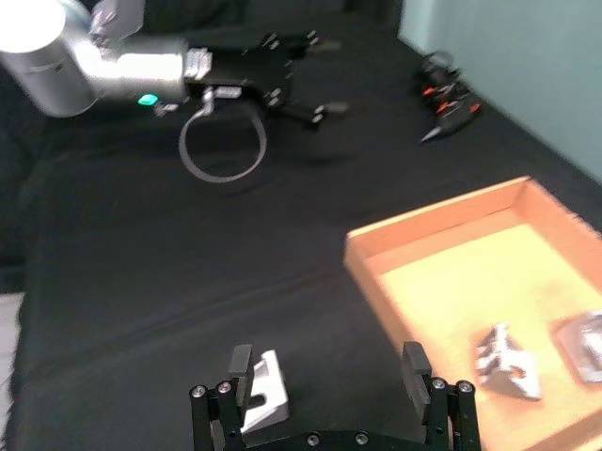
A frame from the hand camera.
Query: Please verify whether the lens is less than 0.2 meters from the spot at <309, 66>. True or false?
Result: False.
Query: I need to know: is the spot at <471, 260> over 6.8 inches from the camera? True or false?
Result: True.
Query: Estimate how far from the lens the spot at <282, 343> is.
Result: Approximately 292 millimeters.
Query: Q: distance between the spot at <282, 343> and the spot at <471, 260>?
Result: Approximately 194 millimeters.
